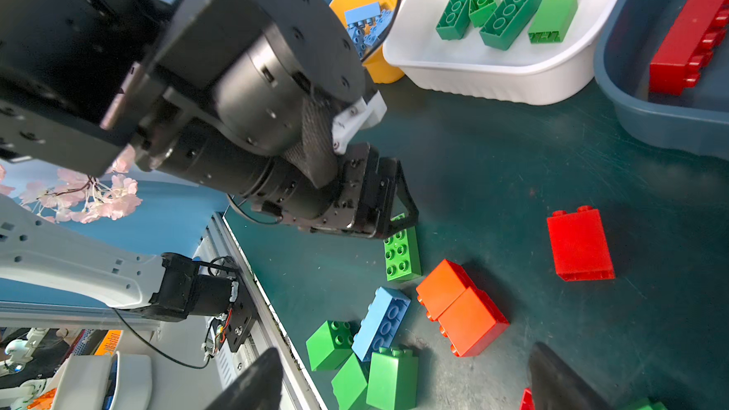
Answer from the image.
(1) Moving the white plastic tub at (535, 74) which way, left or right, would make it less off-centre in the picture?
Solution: Left.
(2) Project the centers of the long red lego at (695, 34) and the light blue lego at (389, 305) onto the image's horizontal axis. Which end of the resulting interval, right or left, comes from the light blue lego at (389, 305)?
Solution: Left.
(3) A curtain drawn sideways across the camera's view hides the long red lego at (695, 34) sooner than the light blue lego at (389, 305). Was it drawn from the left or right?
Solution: Right.
